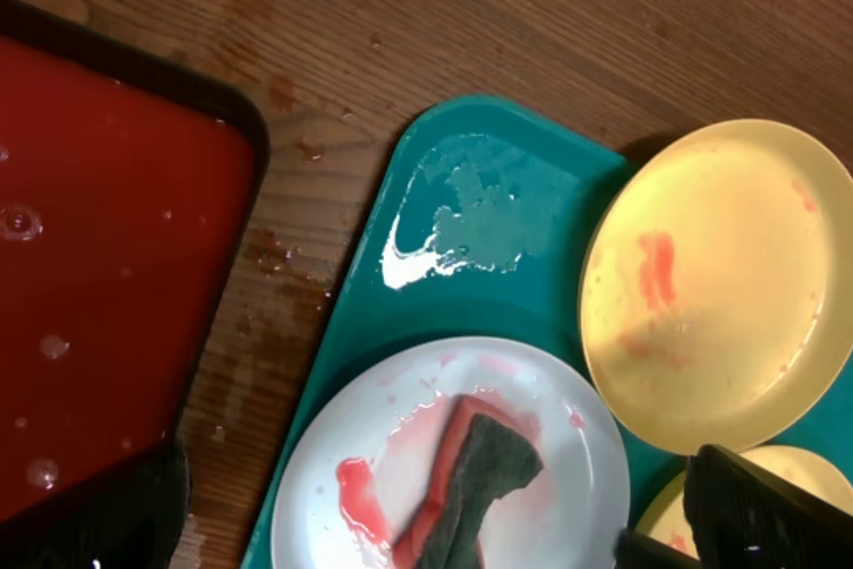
Estimate the sideways and vertical offset of the dark sponge at (476, 484) from the gripper's line of sight. Tell me briefly.

Correction is 19 millimeters to the right and 123 millimeters down.

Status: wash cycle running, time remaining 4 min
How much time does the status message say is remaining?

The status message says 4 min remain.

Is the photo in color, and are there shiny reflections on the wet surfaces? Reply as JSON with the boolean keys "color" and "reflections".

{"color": true, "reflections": true}

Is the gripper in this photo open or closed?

The gripper is open.

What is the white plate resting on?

A teal tray

